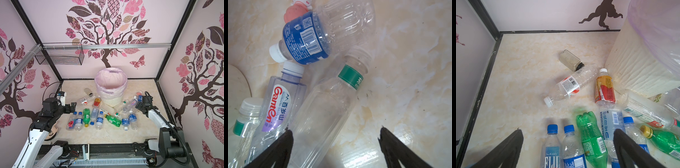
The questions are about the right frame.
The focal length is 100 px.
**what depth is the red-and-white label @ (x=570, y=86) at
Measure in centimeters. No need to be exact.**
The camera is 31 cm from the red-and-white label @ (x=570, y=86).

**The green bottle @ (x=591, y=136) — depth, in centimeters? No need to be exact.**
I'd estimate 26 cm.

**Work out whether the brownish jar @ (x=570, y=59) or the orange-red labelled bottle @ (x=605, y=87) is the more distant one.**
My answer is the brownish jar.

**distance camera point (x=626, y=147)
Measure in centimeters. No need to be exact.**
The camera is 8 cm from point (x=626, y=147).

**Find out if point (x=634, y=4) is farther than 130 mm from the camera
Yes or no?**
yes

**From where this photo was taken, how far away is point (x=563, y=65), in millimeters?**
Around 422 mm.

